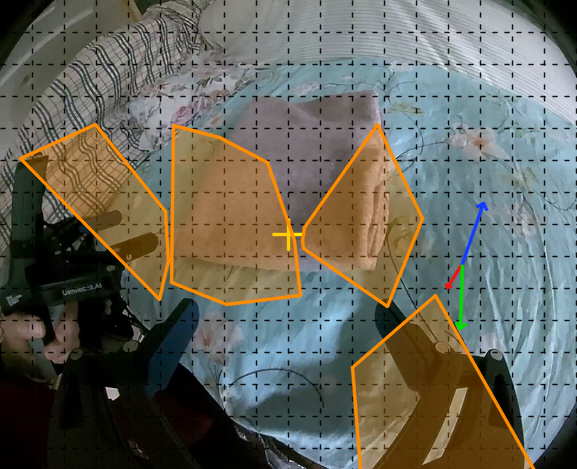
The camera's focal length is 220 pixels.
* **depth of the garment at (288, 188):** 21.5 centimetres
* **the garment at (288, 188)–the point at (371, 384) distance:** 18.8 centimetres
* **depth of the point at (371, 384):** 12.6 centimetres
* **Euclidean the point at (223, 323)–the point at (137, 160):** 58.6 centimetres
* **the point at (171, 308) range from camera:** 22.3 centimetres
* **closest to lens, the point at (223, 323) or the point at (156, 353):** the point at (156, 353)
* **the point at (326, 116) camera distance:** 28.3 centimetres
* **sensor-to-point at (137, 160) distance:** 51.6 centimetres
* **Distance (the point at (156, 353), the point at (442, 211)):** 25.1 centimetres
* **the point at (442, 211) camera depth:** 18.6 centimetres
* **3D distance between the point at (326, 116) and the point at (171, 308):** 32.6 centimetres
